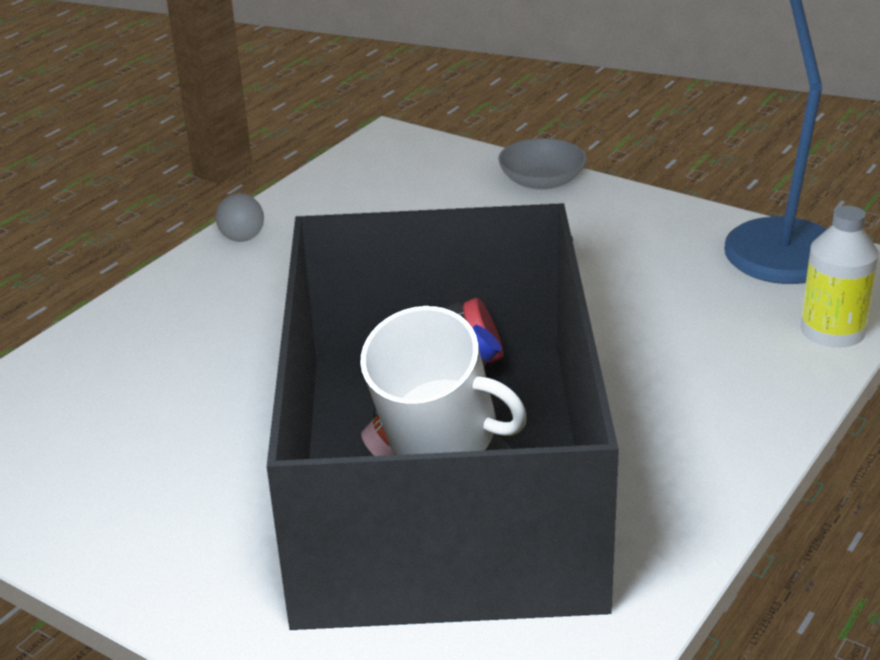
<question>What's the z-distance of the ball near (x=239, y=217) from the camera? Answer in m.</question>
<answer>1.60 m</answer>
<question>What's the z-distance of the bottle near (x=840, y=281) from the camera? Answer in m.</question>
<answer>1.37 m</answer>
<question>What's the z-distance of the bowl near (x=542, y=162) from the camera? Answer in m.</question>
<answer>1.77 m</answer>
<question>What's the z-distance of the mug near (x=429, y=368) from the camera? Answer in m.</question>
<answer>1.12 m</answer>
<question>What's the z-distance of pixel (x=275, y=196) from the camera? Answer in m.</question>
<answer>1.73 m</answer>
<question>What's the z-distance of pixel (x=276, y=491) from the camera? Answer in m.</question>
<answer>1.03 m</answer>
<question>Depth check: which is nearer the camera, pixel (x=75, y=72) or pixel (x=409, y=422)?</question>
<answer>pixel (x=409, y=422)</answer>
